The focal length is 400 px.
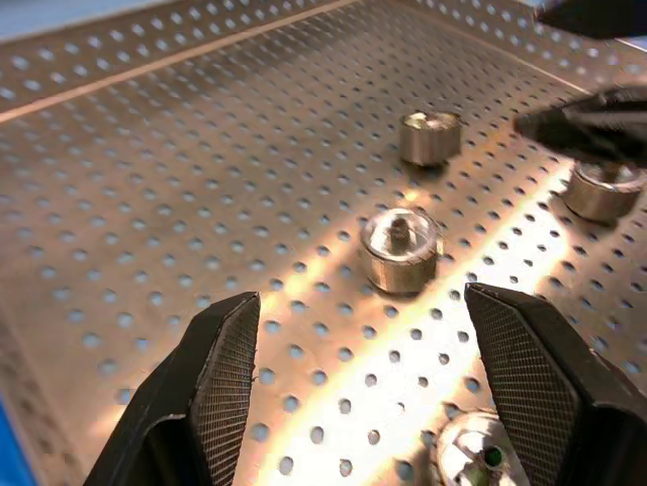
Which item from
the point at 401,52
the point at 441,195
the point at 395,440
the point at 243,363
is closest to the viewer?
the point at 243,363

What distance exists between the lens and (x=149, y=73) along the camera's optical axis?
354 mm

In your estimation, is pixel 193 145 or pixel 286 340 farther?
pixel 193 145

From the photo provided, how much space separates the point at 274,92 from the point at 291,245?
16.5 cm

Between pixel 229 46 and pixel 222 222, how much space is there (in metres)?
0.22

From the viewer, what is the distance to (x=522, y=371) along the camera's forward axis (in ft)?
0.25

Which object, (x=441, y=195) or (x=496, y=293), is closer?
(x=496, y=293)

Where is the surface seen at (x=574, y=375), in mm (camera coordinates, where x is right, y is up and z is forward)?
(42, -21, 65)

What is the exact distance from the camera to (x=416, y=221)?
24.3cm

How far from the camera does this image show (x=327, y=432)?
197 millimetres

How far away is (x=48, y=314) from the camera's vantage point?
0.729 feet

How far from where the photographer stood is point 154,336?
22.0 centimetres

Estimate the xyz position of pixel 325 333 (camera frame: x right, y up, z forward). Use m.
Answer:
(0.001, -0.050, 0.227)

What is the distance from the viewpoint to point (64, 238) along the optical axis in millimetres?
250

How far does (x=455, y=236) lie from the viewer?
26.8 cm

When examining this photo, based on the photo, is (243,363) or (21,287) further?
(21,287)

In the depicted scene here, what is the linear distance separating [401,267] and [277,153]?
0.14 m

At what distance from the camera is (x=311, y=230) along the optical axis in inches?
10.55

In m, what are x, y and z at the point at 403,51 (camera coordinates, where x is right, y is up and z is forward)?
(0.083, 0.200, 0.405)

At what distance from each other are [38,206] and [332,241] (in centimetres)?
19.7

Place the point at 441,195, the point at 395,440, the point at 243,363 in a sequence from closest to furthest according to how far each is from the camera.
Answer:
the point at 243,363 < the point at 395,440 < the point at 441,195

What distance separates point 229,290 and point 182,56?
254 mm

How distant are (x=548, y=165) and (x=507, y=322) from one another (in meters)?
0.28
